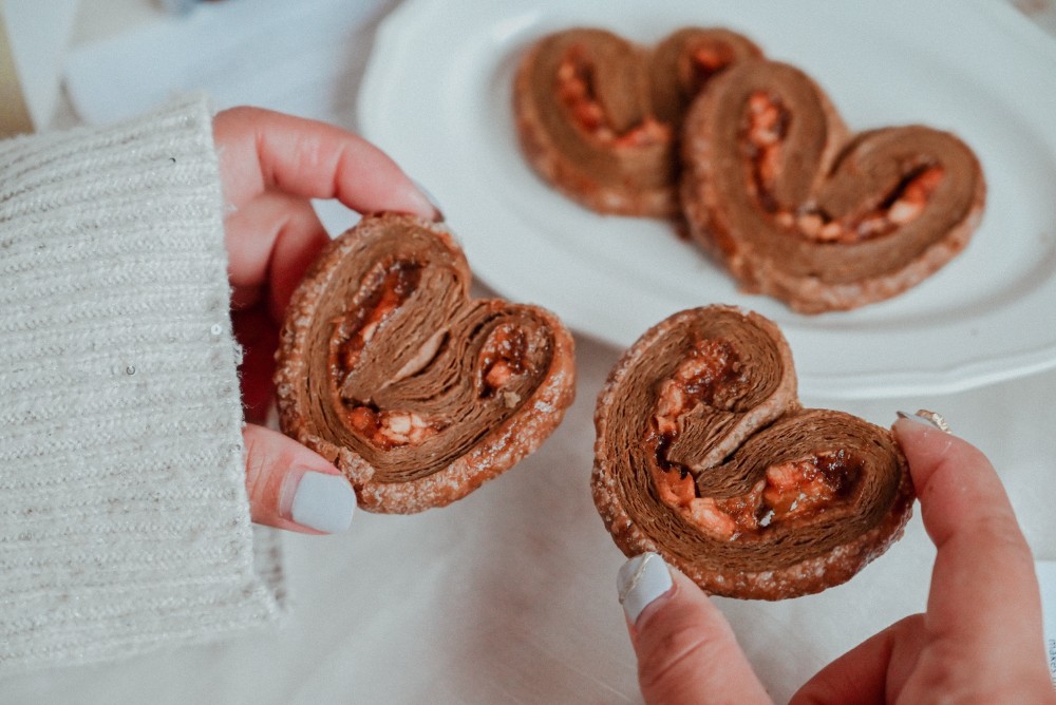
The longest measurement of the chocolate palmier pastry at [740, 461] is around 62 mm.
